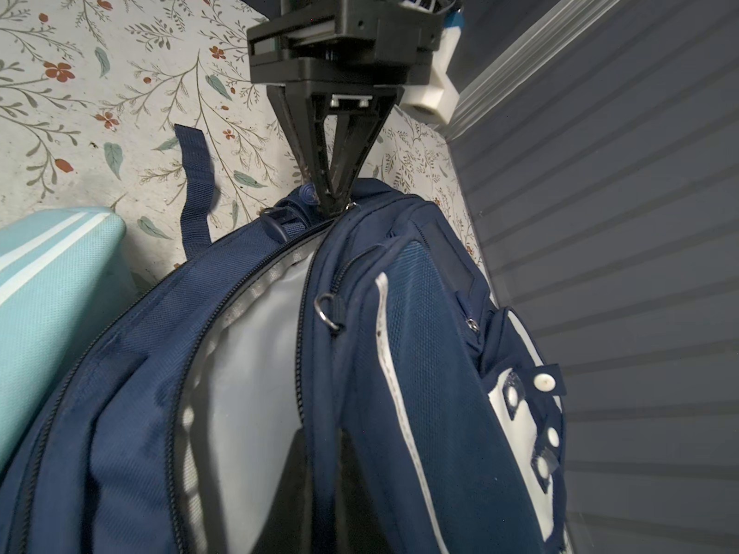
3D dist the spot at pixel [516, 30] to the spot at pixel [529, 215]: 29.7 cm
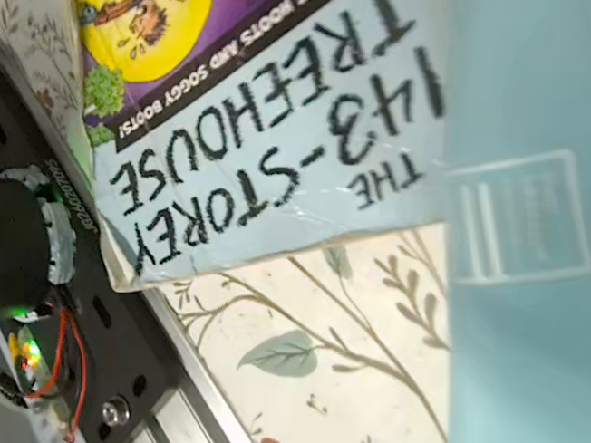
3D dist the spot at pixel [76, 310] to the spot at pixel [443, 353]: 16.2 cm
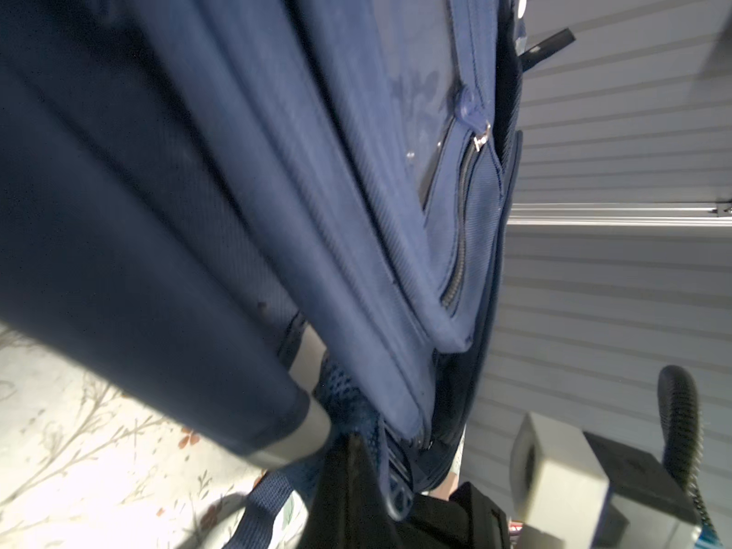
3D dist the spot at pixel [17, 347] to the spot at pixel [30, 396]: 1.6 cm
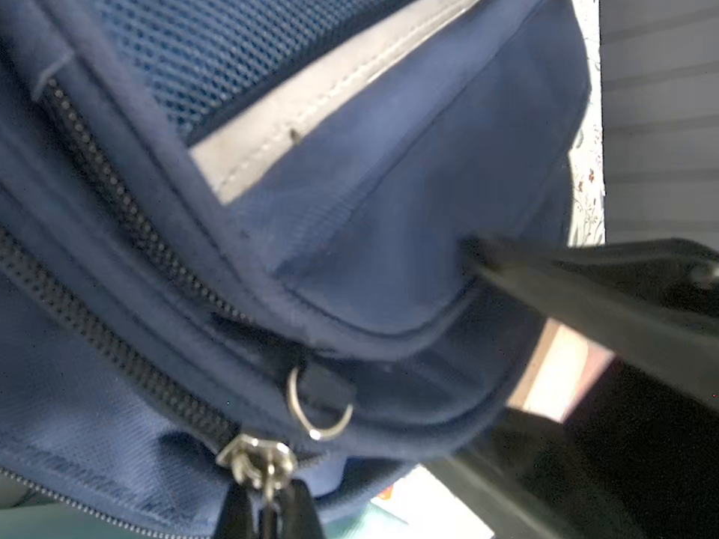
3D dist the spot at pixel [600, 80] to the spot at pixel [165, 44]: 75.8 cm
